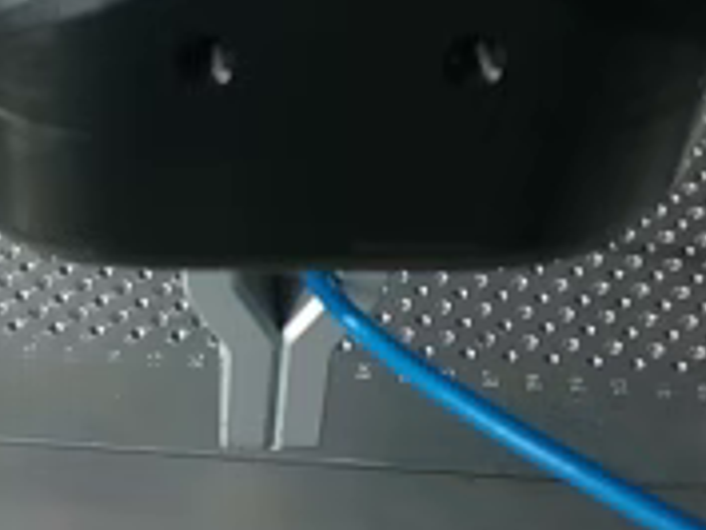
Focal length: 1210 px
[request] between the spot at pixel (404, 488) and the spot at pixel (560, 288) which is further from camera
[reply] The spot at pixel (560, 288).
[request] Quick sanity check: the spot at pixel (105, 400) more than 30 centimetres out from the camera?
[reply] Yes.
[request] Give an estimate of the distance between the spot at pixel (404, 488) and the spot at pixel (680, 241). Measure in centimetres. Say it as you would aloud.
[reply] Twenty-three centimetres.
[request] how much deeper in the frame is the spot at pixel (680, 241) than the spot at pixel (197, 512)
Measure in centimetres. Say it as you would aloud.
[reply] Sixteen centimetres.
